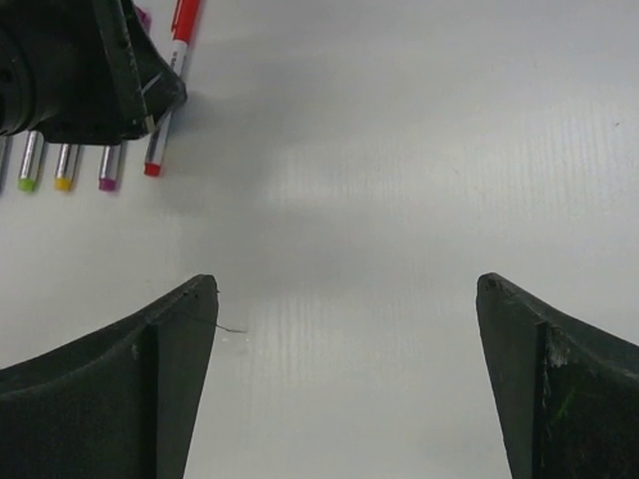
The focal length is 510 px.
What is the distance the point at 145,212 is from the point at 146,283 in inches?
1.91

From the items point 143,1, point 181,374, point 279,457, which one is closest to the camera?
point 181,374

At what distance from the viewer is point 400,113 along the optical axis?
31.6cm

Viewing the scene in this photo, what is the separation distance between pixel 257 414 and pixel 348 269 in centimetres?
10.1

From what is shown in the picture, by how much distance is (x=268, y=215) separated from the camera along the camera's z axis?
32.5 centimetres

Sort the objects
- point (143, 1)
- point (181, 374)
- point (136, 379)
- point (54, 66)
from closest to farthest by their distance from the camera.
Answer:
point (136, 379), point (181, 374), point (54, 66), point (143, 1)

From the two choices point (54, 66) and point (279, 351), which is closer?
point (54, 66)

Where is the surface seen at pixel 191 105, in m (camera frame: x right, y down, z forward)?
(-0.089, -0.093, 0.356)

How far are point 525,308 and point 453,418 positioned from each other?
0.186 m

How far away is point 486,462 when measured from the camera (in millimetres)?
264

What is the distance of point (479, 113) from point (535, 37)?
61 mm

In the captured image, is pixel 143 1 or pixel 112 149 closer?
pixel 112 149

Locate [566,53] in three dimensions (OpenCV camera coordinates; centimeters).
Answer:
(15.1, -11.4, 29.6)

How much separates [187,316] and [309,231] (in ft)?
0.637

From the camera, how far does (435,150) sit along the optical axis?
12.02 inches

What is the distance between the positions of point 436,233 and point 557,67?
12.6cm

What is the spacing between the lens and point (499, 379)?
12.6cm

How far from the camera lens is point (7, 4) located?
21.7 centimetres

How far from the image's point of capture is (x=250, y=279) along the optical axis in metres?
0.319

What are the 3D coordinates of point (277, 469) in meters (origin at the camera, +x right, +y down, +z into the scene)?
(-0.024, 0.132, 0.292)

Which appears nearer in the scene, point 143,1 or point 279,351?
point 279,351

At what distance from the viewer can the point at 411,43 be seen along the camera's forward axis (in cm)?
32.4

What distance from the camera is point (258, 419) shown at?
0.300 m
